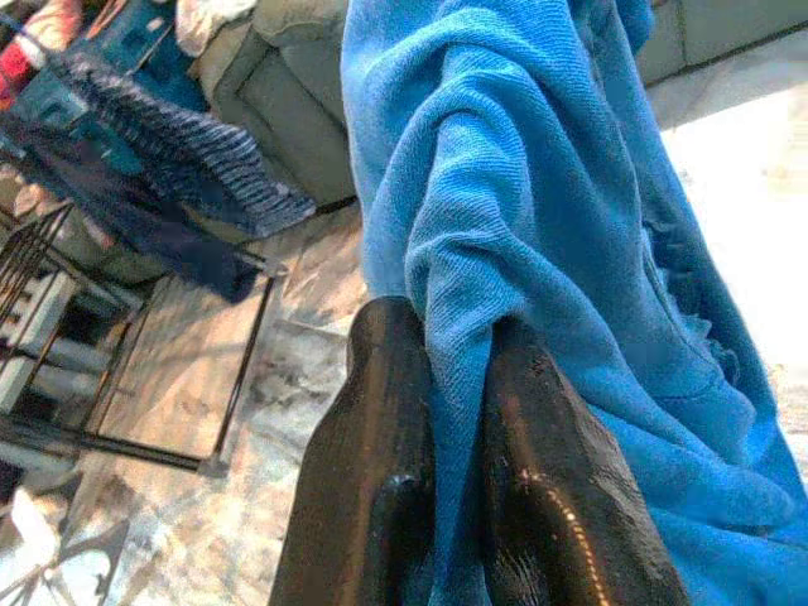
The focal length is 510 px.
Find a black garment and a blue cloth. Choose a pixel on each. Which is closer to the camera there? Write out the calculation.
Black garment: at (203, 264), depth ≈ 81.9 cm
Blue cloth: at (520, 190), depth ≈ 8.2 cm
Comparison: 8.2 < 81.9
Answer: blue cloth
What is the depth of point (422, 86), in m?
0.10
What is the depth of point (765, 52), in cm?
98.8
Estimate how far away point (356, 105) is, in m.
0.12
